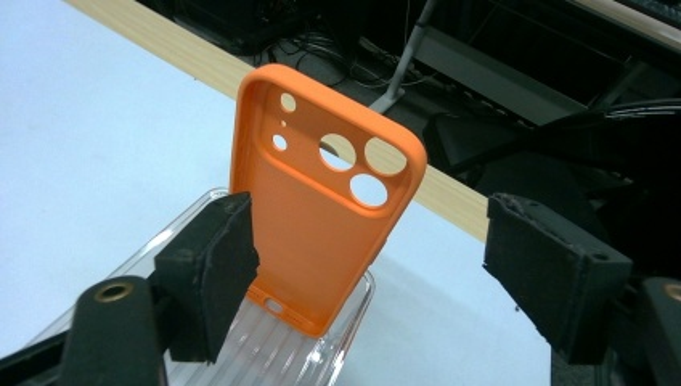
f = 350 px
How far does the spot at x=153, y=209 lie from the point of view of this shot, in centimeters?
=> 25 cm
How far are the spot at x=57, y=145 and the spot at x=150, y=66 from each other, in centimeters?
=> 13 cm
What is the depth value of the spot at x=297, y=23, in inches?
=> 71 in
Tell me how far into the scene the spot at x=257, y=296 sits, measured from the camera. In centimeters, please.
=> 22 cm
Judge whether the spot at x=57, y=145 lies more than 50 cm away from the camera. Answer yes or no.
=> no
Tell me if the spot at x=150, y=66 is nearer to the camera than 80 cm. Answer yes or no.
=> yes
